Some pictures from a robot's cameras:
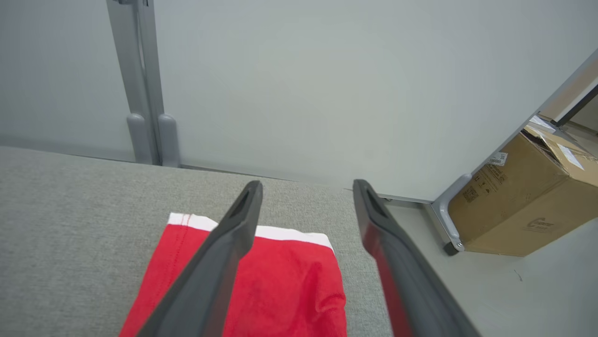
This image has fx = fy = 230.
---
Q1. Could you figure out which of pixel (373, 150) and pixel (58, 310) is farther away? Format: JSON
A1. {"answer": "pixel (373, 150)"}

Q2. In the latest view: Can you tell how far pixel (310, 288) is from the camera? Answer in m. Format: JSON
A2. {"answer_m": 0.219}

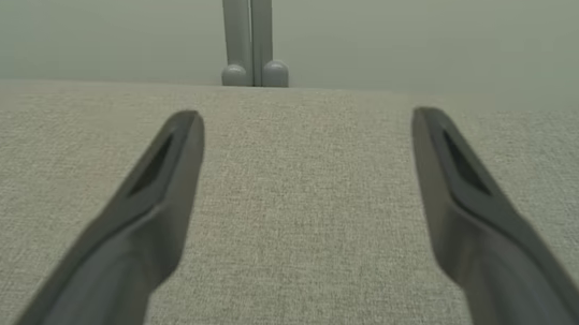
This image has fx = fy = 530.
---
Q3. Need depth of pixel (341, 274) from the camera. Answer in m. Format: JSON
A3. {"answer_m": 0.276}

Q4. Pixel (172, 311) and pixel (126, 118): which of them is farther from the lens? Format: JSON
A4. {"answer": "pixel (126, 118)"}

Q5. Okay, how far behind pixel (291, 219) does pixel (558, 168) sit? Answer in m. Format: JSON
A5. {"answer_m": 0.047}

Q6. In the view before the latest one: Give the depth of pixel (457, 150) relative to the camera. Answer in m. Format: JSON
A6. {"answer_m": 0.685}

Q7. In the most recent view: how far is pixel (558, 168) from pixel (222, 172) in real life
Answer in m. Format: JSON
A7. {"answer_m": 0.220}

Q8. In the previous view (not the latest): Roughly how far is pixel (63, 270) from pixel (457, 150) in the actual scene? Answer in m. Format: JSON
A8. {"answer_m": 0.841}

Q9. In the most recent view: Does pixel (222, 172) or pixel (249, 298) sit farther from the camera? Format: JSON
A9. {"answer": "pixel (222, 172)"}

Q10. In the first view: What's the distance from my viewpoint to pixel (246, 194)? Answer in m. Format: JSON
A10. {"answer_m": 0.096}

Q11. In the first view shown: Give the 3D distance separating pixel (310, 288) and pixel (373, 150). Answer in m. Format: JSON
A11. {"answer_m": 0.519}

